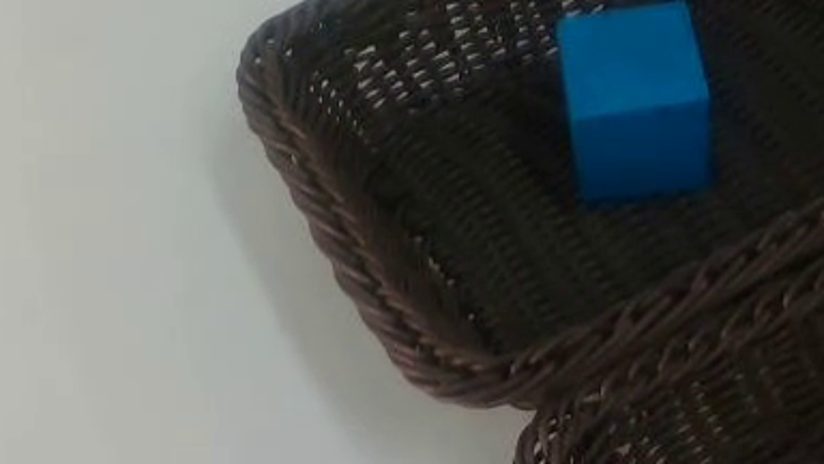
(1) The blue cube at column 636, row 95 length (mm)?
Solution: 69 millimeters
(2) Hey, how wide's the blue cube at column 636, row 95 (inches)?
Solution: 1.9 inches
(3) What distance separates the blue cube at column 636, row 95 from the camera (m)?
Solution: 0.462 meters
